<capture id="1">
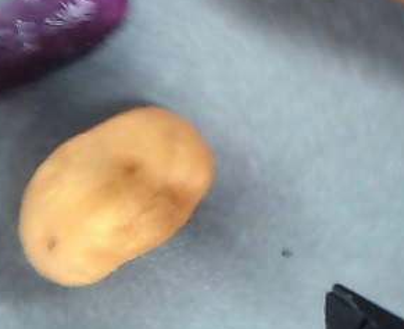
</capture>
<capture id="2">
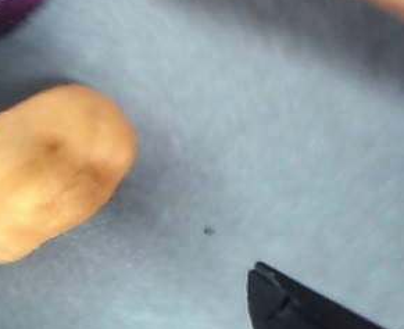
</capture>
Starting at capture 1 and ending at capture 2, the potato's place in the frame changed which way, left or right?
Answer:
left
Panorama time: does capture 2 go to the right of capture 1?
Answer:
yes
